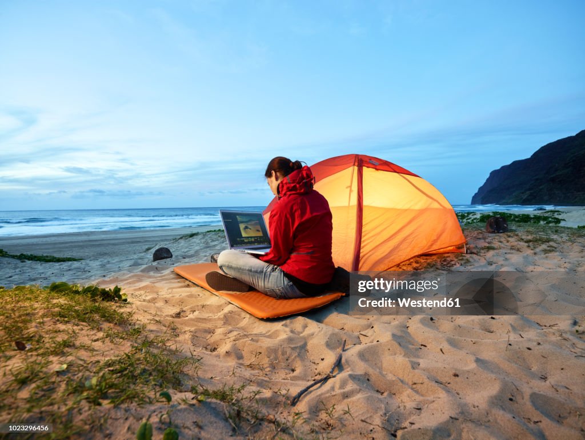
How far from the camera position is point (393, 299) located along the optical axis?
12.6ft

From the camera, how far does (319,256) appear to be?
138 inches

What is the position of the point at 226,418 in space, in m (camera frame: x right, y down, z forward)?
(-0.32, 0.95, 1.50)

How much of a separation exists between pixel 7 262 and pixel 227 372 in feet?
23.1

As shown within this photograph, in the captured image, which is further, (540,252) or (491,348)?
(540,252)

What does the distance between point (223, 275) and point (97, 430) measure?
2.77 meters

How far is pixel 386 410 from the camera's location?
183cm

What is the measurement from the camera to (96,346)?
1.82 meters

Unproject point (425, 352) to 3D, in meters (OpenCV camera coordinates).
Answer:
(1.07, 1.07, 2.52)

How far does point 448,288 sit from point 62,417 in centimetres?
404

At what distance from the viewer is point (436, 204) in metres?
5.70

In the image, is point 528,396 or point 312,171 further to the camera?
point 312,171

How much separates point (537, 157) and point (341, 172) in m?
59.4

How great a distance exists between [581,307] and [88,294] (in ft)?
15.6

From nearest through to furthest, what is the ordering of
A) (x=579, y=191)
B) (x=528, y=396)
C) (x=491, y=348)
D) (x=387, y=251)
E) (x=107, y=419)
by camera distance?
(x=107, y=419) → (x=528, y=396) → (x=491, y=348) → (x=387, y=251) → (x=579, y=191)

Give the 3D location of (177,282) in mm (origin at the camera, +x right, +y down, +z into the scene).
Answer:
(-1701, 920, 4656)

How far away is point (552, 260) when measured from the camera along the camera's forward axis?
4793mm

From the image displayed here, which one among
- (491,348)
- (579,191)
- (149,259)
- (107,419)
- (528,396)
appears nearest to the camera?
(107,419)

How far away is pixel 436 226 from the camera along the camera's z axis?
18.5 feet

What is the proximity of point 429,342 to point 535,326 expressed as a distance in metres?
1.05

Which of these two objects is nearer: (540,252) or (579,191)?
(540,252)

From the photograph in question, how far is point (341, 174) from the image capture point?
17.4 feet

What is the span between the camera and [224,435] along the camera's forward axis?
1.39m
